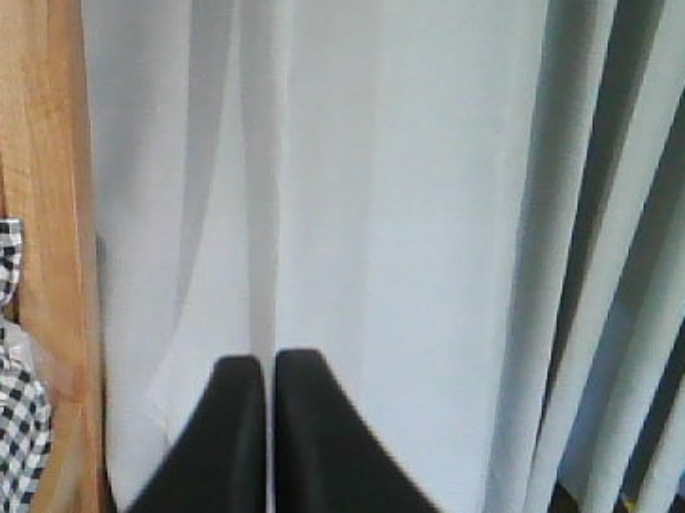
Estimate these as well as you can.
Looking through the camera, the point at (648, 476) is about 1223 mm away.
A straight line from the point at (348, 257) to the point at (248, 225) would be 102 mm long.
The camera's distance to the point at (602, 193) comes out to 1014 mm.
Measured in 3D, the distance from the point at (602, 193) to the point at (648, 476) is 407 mm.
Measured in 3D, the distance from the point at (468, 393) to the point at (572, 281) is 198 mm.
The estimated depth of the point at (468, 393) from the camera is 971 mm.
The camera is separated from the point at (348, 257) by 897 mm.
